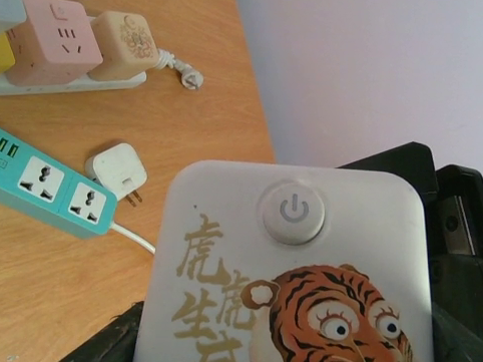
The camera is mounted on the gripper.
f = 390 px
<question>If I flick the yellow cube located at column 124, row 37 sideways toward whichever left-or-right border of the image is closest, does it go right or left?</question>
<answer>left</answer>
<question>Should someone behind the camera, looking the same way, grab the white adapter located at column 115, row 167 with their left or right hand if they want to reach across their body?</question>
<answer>right</answer>
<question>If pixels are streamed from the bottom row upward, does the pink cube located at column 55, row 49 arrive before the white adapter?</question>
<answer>no</answer>
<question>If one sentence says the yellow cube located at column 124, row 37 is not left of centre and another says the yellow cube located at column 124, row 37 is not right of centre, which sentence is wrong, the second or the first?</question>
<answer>the first</answer>
